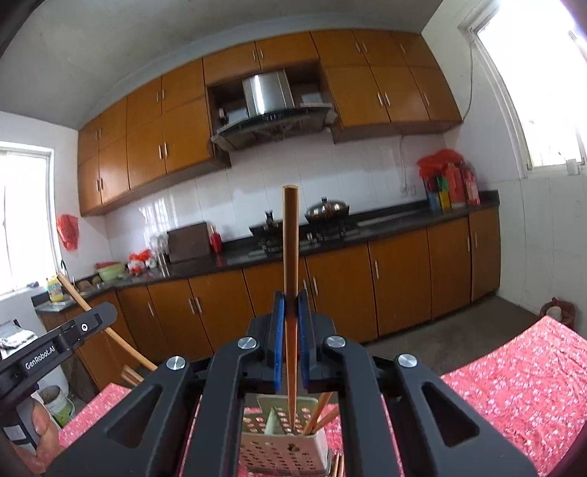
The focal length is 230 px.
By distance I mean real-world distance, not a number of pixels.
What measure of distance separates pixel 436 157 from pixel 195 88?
205.2 cm

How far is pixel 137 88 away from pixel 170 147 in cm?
83.6

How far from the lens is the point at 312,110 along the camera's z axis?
134.3 cm

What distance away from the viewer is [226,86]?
1.490 meters

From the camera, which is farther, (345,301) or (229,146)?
(229,146)

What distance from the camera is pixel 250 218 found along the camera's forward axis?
6.128ft

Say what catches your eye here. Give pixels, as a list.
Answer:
- red flowered cloth (516,388)

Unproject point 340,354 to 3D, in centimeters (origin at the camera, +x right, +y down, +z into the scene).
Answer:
(1.6, 3.9, 7.0)

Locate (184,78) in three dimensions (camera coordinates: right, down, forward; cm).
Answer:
(-88.6, -130.4, 138.8)

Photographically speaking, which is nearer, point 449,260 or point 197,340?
point 449,260

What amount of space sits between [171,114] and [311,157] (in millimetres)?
1194

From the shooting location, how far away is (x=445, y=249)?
1.279 meters

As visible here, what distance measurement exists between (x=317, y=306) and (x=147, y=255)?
1.626 meters

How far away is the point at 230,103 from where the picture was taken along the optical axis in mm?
1746

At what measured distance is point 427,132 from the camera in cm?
166.8

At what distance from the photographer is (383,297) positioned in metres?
1.332

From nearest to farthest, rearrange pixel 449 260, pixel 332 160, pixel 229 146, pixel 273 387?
pixel 273 387
pixel 449 260
pixel 229 146
pixel 332 160

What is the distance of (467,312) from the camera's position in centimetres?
131.3
